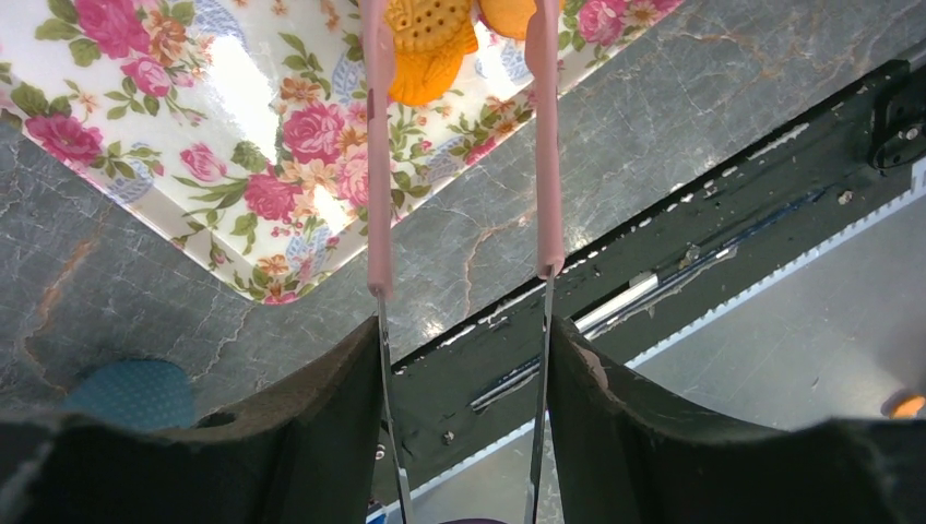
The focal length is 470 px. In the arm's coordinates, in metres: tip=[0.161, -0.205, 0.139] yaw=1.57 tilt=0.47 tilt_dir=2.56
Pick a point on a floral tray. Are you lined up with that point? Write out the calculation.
Floral tray: at (109, 98)
Where the gripper would land: (405, 194)
Offset right in the image ≈ -0.124 m
Offset up in the image ≈ 0.055 m
Image right, in the arm's axes = (cos(yaw), sin(yaw)) = (cos(1.57), sin(1.57)) = (0.001, 1.000)
Image up, in the arm's axes = (-sin(yaw), cos(yaw)) = (-1.000, 0.001)
Move = offset right × image right + offset up × image up = -0.124 × (0.001, 1.000) + 0.055 × (-1.000, 0.001) = (-0.055, -0.124) m
New position = tip + move = (0.161, -0.205) + (-0.055, -0.124) = (0.106, -0.329) m
Length of the move = √((-0.055)² + (-0.124)²) = 0.136 m
Lined up (within 0.02 m)? 0.136 ≥ 0.02, so no
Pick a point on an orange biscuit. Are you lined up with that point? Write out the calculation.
Orange biscuit: at (428, 43)
Where the gripper would land: (405, 194)
Offset right in the image ≈ 0.011 m
Offset up in the image ≈ 0.075 m
Image right, in the arm's axes = (cos(yaw), sin(yaw)) = (cos(1.57), sin(1.57)) = (0.001, 1.000)
Image up, in the arm's axes = (-sin(yaw), cos(yaw)) = (-1.000, 0.001)
Move = offset right × image right + offset up × image up = 0.011 × (0.001, 1.000) + 0.075 × (-1.000, 0.001) = (-0.075, 0.011) m
New position = tip + move = (0.161, -0.205) + (-0.075, 0.011) = (0.086, -0.194) m
Length of the move = √((-0.075)² + 0.011²) = 0.076 m
Lined up (within 0.02 m)? 0.076 ≥ 0.02, so no
